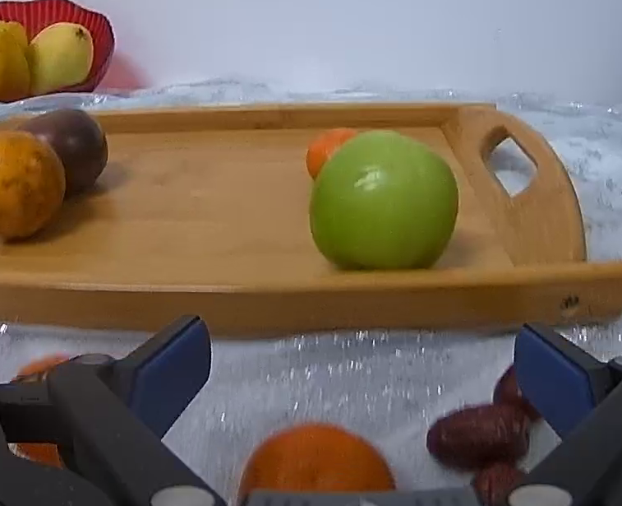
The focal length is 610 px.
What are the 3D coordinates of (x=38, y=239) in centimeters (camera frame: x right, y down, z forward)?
(-14.2, -0.4, 29.7)

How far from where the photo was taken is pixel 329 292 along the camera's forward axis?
21.9 cm

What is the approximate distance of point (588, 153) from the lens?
0.418 m

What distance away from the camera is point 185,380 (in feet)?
0.400

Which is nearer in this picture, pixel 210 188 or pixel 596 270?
pixel 596 270

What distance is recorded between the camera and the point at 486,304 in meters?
0.220

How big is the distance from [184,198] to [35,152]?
9.0cm

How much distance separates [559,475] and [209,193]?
11.84 inches

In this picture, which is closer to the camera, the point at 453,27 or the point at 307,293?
the point at 307,293

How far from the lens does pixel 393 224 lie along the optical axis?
8.69 inches

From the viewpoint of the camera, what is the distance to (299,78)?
2.522 feet

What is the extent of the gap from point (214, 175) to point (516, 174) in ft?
0.607

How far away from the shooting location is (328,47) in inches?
29.39

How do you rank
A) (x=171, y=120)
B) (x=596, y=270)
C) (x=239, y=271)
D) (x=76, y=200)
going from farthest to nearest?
(x=171, y=120) → (x=76, y=200) → (x=239, y=271) → (x=596, y=270)

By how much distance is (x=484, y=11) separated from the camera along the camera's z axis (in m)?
0.706

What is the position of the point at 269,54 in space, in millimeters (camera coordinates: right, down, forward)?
(-56, -253, 758)

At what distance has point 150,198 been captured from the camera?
0.339 metres

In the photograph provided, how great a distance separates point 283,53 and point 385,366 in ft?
2.019

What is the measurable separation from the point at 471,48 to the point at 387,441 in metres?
0.651

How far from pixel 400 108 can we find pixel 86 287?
291 mm

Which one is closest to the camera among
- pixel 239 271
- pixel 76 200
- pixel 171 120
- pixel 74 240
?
pixel 239 271

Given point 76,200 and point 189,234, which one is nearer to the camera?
point 189,234

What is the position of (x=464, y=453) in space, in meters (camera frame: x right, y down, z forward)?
(0.044, 0.061, 0.171)
